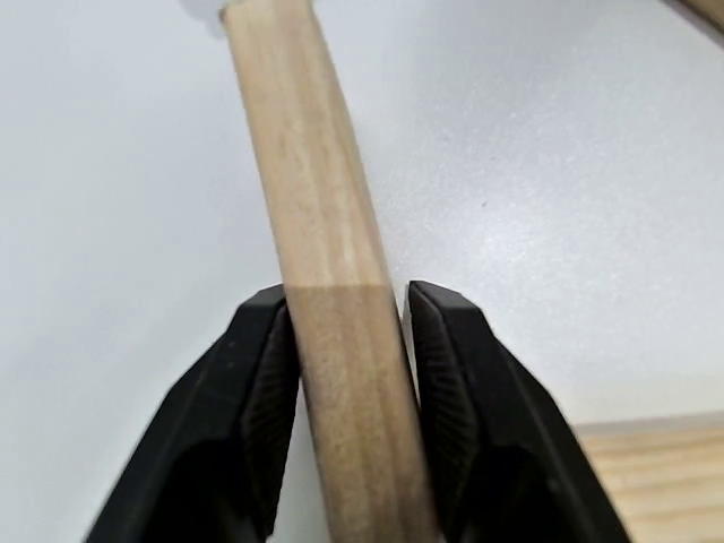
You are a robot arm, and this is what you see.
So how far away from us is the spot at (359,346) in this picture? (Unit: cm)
6.9

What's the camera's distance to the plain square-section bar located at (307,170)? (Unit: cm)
7.4

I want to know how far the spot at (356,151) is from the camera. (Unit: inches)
3.2

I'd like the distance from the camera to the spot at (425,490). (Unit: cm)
6.5

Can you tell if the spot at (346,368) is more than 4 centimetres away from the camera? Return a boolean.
True

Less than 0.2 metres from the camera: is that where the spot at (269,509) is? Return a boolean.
True

